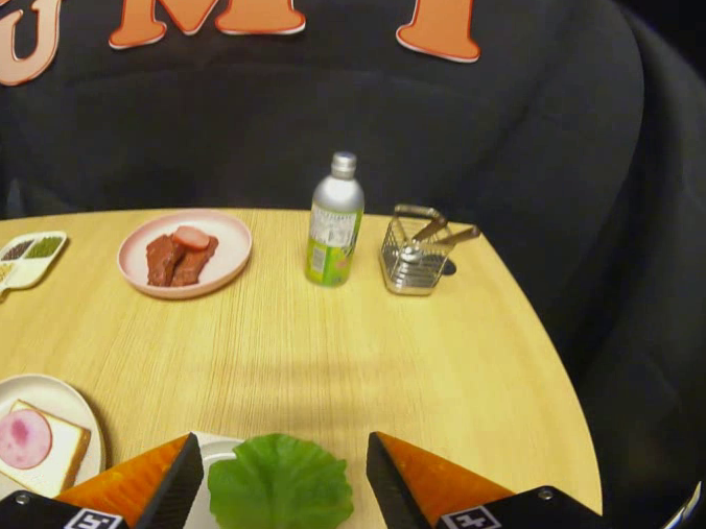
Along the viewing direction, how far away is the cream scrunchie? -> I don't see any cream scrunchie in this image.
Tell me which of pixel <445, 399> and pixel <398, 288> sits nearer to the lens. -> That's pixel <445, 399>.
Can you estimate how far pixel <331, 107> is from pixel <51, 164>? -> roughly 26.4 inches
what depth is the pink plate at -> About 19.4 inches from the camera.
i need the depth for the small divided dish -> Somewhere near 15.2 inches.
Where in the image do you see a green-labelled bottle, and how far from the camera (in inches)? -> <335, 221>, 15.7 inches
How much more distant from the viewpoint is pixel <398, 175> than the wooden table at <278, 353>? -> Something like 10.8 inches.
